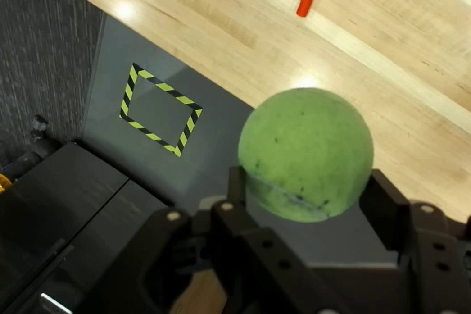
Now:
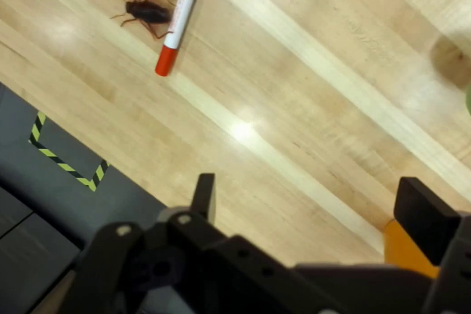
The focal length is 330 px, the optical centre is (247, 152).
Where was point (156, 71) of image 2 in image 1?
[298, 13]
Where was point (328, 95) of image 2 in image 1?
[460, 11]
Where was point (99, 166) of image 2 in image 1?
[182, 133]
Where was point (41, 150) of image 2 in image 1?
[131, 123]
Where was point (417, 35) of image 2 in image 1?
out of view
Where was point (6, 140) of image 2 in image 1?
[101, 117]
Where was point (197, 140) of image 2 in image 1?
[329, 72]
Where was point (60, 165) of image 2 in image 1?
[148, 135]
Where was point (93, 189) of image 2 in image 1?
[179, 155]
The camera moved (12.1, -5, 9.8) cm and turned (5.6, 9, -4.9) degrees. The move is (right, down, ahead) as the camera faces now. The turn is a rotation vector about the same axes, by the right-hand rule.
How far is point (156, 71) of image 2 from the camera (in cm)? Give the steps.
Same point in image 1: (298, 13)
Lens distortion: small
Without the rotation = (298, 13) rotated by (-5.6, -9, 4.9) degrees = (255, 54)
Parallax in x = 255 - 156 = 99 px
Pixels from centre = 255 - 247 = 8 px
Depth = (focal length × move right - pixels from centre × move ahead) / parallax = (330 × 12.1 - 8 × 9.8) / 99 = (3993 - 78.4) / 99 = 3914.6 / 99 = 39.5 cm
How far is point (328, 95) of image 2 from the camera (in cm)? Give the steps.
Same point in image 1: (460, 11)
Lens distortion: small
Without the rotation = (460, 11) rotated by (-5.6, -9, 4.9) degrees = (396, 72)
Parallax in x = 396 - 328 = 68 px
Pixels from centre = 396 - 247 = 149 px
Depth = (focal length × move right - pixels from centre × move ahead) / parallax = (330 × 12.1 - 149 × 9.8) / 68 = (3993 - 1460.2) / 68 = 2532.8 / 68 = 37.2 cm
